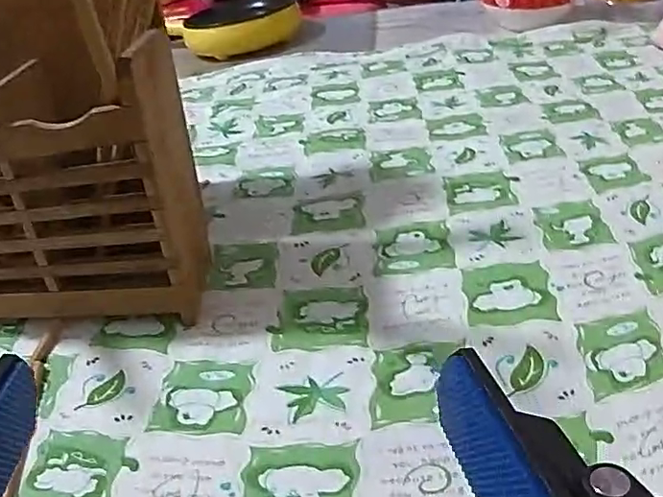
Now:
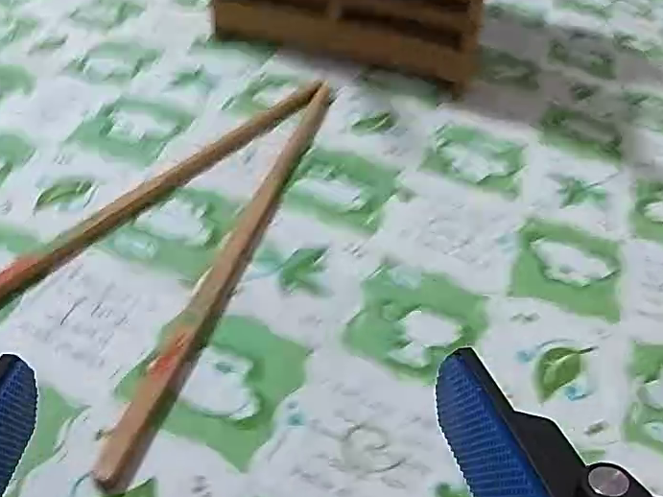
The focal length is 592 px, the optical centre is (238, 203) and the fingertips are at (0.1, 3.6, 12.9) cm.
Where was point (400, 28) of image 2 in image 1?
[116, 281]
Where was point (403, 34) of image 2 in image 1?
[120, 286]
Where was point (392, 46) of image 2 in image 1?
[116, 299]
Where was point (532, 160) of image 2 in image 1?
[262, 377]
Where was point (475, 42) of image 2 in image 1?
[188, 266]
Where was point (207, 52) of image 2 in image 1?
out of view
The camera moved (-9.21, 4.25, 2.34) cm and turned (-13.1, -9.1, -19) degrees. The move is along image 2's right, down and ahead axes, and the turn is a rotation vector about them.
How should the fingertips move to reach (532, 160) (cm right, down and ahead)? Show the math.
In image 1: (262, 377)
Lens distortion: too large to triangulate
Depth ≈ 23.3 cm
Right of the camera ≈ 12.7 cm
Down from the camera ≈ -1.8 cm
From the fingertips = (right, down, depth) − fingertips = (12.7, -1.8, 23.3) − (0.1, 3.6, 12.9) = (12.6, -5.4, 10.4) cm
Between the fingers? no
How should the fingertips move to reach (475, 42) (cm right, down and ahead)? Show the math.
In image 1: (188, 266)
Lens distortion: too large to triangulate
Depth ≈ 25.6 cm
Right of the camera ≈ 11.1 cm
Down from the camera ≈ -7.5 cm
From the fingertips = (right, down, depth) − fingertips = (11.1, -7.5, 25.6) − (0.1, 3.6, 12.9) = (11.0, -11.1, 12.7) cm
Between the fingers? no
